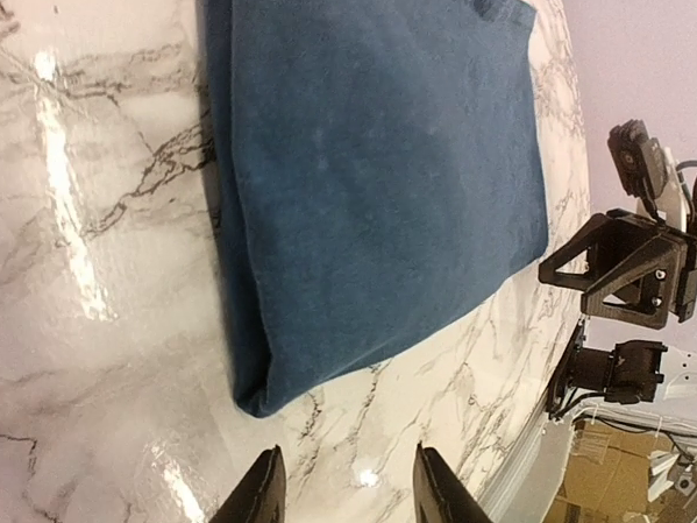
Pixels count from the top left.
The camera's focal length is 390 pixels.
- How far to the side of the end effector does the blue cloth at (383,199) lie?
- right 1.1 cm
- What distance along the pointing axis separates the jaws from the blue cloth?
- 6.1 cm
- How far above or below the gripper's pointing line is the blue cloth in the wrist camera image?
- up 5.3 cm
